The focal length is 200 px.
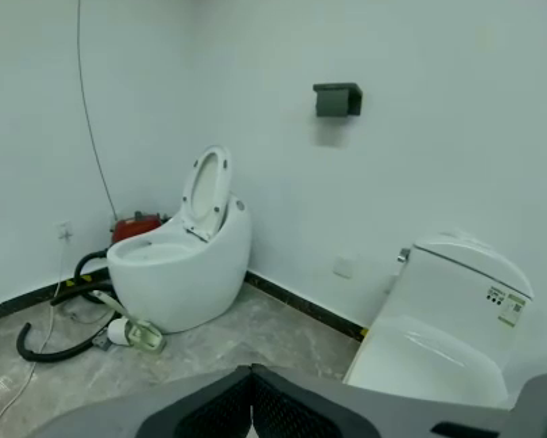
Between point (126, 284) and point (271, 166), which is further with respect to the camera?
point (271, 166)

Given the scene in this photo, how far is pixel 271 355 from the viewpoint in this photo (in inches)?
29.76

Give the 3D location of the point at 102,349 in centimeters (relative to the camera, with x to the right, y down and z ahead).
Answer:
(-72.9, 52.9, 57.1)

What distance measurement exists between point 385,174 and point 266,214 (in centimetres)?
62.3

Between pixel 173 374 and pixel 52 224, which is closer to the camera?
pixel 173 374

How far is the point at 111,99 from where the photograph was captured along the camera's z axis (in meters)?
0.95

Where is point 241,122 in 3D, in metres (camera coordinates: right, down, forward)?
(-0.169, -0.557, 1.156)

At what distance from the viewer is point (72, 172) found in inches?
33.78

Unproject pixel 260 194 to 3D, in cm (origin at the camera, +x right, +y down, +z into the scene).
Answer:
(-7.0, -13.7, 115.7)

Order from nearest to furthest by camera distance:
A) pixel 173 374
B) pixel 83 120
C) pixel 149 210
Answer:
pixel 173 374, pixel 83 120, pixel 149 210

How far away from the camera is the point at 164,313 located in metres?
0.69

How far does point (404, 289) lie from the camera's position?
512mm

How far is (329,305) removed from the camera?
0.99 metres

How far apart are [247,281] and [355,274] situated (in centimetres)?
69.6

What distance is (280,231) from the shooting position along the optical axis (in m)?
1.11

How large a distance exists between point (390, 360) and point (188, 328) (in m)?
0.83

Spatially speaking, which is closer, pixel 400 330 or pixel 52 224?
pixel 400 330

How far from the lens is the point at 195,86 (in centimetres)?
132.8

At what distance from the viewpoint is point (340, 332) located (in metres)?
0.95

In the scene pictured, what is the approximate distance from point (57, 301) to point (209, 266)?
0.92 meters

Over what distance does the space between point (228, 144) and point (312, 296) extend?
1.01 meters

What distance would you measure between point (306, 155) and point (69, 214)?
4.419 ft

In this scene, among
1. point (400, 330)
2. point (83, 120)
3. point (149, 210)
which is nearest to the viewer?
point (400, 330)
